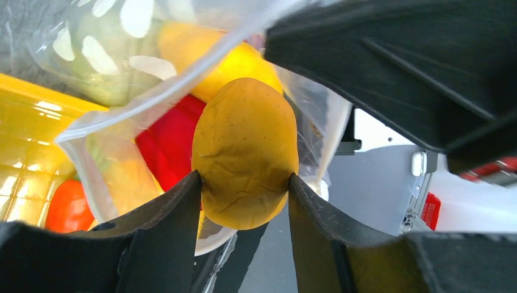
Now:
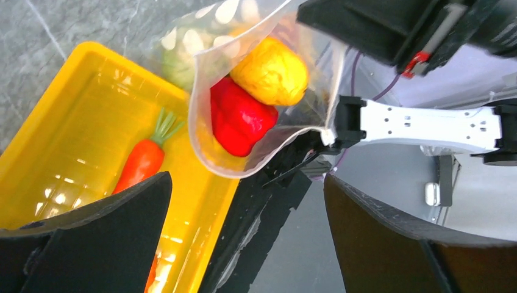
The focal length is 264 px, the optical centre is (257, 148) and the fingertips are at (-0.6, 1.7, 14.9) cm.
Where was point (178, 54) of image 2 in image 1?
[84, 68]
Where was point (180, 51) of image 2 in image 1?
[85, 65]
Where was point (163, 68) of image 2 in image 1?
[73, 82]
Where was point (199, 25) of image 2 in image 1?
[100, 29]
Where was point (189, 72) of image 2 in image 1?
[110, 90]
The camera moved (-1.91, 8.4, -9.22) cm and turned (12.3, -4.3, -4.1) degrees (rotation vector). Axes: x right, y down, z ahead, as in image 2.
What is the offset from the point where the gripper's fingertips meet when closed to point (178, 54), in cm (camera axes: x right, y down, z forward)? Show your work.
In image 1: (84, 68)
Lens distortion: small
With the camera's turn undone = (84, 68) rotated by (-12.3, 4.3, 4.1) degrees = (121, 119)
Shift in y = 119 - 54 = 65 px
Pixels from centre = 119 - 148 = -29 px
Depth = (focal length * move down - pixels from centre * move ahead) / shift = (264 * 8.4 - (-29) * (-9.22)) / 65 = (2217.6 - 267.38) / 65 = 1950.22 / 65 = 30.0 cm
Right of the camera = (x - centre x) * depth / focal length = (178 - 257) * 30.0 / 264 = -9.0 cm
Down from the camera = (y - centre y) * depth / focal length = (54 - 148) * 30.0 / 264 = -10.7 cm
From the fingertips = (right, down, depth) - fingertips = (-9.0, -10.7, 30.0) - (-0.6, 1.7, 14.9) = (-8.4, -12.4, 15.1) cm
Between the fingers? no
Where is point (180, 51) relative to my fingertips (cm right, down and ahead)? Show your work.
In image 1: (85, 65)
Lens distortion: small
With the camera's turn undone = (85, 65) rotated by (-12.3, 4.3, 4.1) degrees = (123, 116)
Shift in y = 116 - 51 = 65 px
Pixels from centre = 116 - 148 = -32 px
Depth = (focal length * move down - pixels from centre * move ahead) / shift = (264 * 8.4 - (-32) * (-9.22)) / 65 = (2217.6 - 295.04) / 65 = 1922.56 / 65 = 29.6 cm
Right of the camera = (x - centre x) * depth / focal length = (180 - 257) * 29.6 / 264 = -8.6 cm
Down from the camera = (y - centre y) * depth / focal length = (51 - 148) * 29.6 / 264 = -10.9 cm
From the fingertips = (right, down, depth) - fingertips = (-8.6, -10.9, 29.6) - (-0.6, 1.7, 14.9) = (-8.0, -12.6, 14.7) cm
Between the fingers? no
